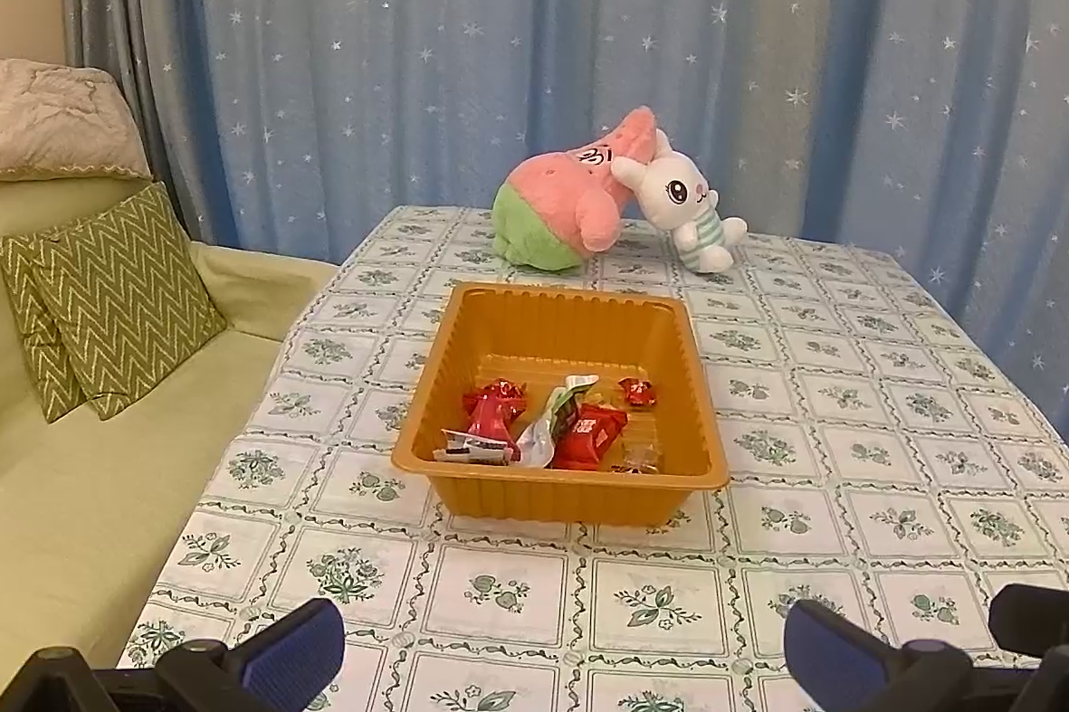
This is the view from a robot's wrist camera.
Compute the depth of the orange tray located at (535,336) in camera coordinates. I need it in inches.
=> 25.1 inches
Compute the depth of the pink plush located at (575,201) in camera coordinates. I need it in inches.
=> 29.2 inches
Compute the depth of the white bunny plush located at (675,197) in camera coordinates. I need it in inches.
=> 30.5 inches
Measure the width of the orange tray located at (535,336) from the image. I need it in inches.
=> 8.5 inches
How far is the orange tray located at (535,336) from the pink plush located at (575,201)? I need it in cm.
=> 20.8 centimeters
